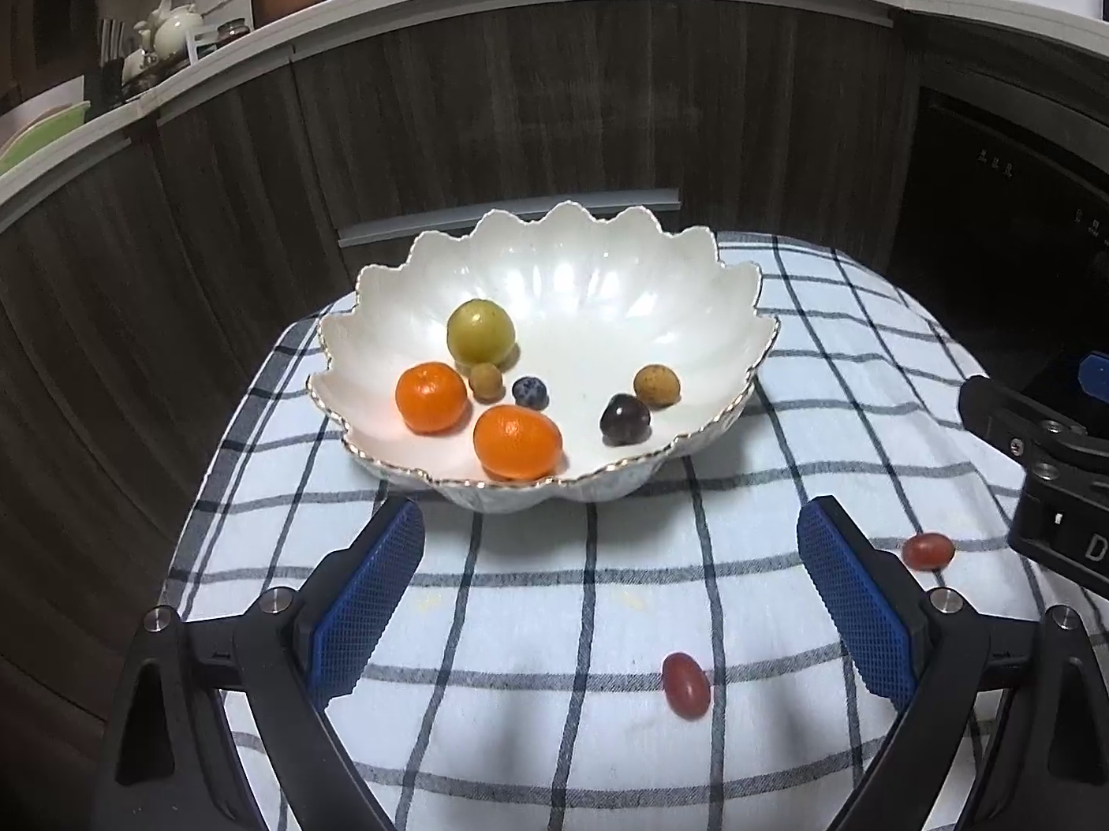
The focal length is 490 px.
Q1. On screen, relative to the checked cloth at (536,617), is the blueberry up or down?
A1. up

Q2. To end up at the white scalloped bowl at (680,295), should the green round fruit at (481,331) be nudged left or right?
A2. right

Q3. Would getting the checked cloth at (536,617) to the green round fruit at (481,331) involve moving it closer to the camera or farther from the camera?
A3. farther

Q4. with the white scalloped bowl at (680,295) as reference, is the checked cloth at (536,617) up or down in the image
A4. down

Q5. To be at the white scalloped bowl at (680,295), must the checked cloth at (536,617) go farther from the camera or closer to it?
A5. farther

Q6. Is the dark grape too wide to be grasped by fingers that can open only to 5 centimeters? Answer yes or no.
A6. no

